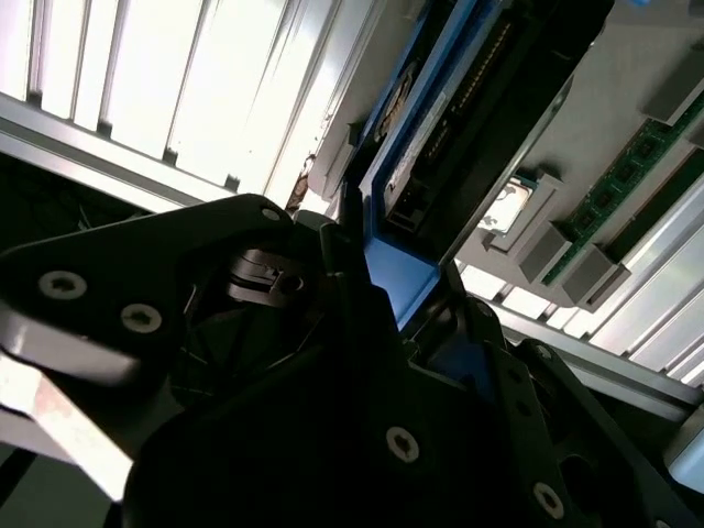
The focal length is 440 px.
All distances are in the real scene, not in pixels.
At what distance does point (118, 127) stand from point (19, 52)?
59 millimetres

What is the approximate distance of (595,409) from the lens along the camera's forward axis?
10.4 cm

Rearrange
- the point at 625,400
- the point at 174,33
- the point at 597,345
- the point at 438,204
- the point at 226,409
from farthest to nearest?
the point at 625,400
the point at 597,345
the point at 174,33
the point at 438,204
the point at 226,409

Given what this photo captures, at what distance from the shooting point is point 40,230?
1222mm

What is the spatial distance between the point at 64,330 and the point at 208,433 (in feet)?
0.08

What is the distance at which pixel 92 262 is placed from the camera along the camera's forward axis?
0.237ft

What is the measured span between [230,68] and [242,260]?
17.7cm

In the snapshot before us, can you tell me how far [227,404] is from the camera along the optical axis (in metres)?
0.07

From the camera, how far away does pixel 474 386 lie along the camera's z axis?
0.311 ft

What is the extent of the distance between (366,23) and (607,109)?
0.459ft

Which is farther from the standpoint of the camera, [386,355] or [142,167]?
[142,167]

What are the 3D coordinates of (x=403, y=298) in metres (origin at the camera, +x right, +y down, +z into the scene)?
(0.015, 0.010, 0.124)

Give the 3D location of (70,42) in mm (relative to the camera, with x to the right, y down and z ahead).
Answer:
(-151, -119, 233)

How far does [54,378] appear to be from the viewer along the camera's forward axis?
0.06 metres

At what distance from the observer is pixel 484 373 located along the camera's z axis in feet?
0.31

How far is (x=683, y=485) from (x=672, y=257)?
0.700 feet

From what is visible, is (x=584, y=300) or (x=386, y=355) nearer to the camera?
(x=386, y=355)

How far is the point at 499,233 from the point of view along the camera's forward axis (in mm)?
265

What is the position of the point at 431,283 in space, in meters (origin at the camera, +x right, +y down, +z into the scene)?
(0.023, 0.006, 0.121)

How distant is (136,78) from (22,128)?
81mm

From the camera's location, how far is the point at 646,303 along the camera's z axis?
31.1 centimetres

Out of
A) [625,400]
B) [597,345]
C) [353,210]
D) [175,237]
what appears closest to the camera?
[175,237]
